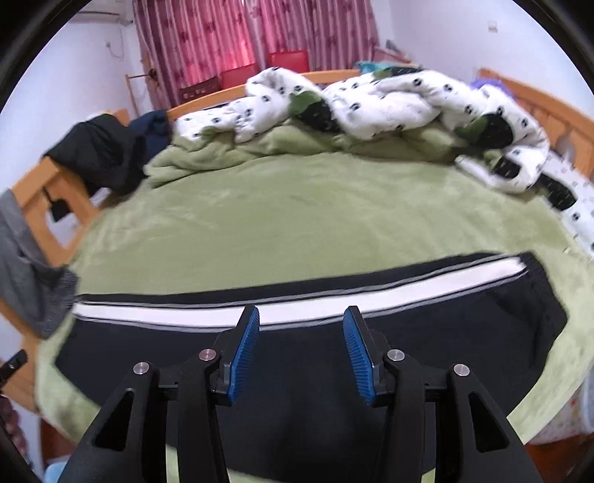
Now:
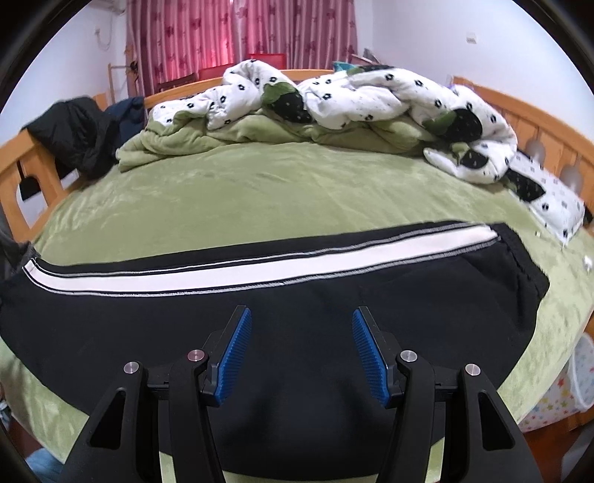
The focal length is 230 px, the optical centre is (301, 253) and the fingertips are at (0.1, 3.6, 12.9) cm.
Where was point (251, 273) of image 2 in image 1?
[286, 312]
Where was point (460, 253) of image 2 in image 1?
[487, 288]
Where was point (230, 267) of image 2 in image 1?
[267, 306]
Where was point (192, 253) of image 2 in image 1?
[232, 290]
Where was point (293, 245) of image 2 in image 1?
[326, 283]
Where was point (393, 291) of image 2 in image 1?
[419, 332]
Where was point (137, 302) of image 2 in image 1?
[183, 336]
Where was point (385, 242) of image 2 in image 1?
[416, 279]
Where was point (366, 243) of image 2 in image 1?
[398, 282]
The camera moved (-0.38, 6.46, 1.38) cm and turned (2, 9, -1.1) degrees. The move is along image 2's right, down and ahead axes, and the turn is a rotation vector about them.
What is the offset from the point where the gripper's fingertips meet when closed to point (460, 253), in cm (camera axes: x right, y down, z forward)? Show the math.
In image 1: (487, 288)
Lens distortion: too large to triangulate
Depth ~ 27.0 cm
Right of the camera ~ 22.7 cm
Down from the camera ~ 0.0 cm
Offset = (right, down, depth) - fingertips = (22.7, 0.0, 27.0) - (0.1, 3.6, 12.9) = (22.6, -3.6, 14.1) cm
Would the fingertips close on that exact spot? no
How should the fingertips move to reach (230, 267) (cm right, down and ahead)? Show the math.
In image 1: (267, 306)
Lens distortion: small
Corrected for the turn = (267, 306) rotated by (-2, -9, 1.1) degrees = (227, 316)
Disparity in y = 316 - 267 = 49 px
Pixels from centre = 316 - 253 = 63 px
Depth = (focal length * move down - pixels from centre * move ahead) / disparity = (230 * 6.46 - 63 * 1.38) / 49 = (1485.8 - 86.94) / 49 = 1398.86 / 49 = 28.5 cm
Right of the camera ~ -9.1 cm
Down from the camera ~ 1.8 cm
Offset = (right, down, depth) - fingertips = (-9.1, 1.8, 28.5) - (0.1, 3.6, 12.9) = (-9.2, -1.8, 15.6) cm
Would the fingertips close on that exact spot? no
